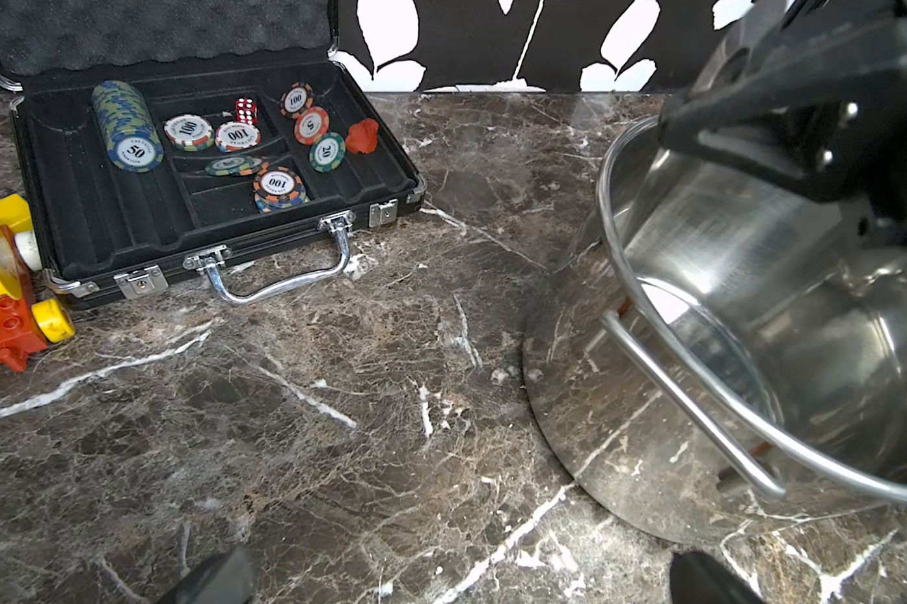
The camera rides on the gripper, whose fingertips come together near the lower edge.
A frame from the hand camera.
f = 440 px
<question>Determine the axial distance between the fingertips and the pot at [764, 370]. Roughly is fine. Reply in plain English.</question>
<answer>Counting only the direction the gripper points, the pot at [764, 370] is ahead of the jaw tips by 28 centimetres.</answer>
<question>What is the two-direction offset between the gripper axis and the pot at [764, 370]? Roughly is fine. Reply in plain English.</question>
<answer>Aligning the claw with the pot at [764, 370] in the gripper's frame takes 29 centimetres to the right and 13 centimetres down.</answer>
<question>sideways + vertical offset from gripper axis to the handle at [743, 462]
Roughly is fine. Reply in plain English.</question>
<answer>The alignment correction needed for the handle at [743, 462] in gripper coordinates is 12 centimetres to the right and 5 centimetres down.</answer>
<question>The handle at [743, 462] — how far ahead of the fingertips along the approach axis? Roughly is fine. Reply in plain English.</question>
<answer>The forward offset of the handle at [743, 462] from the gripper's fingertips along the gripper's pointing direction is 8 centimetres.</answer>
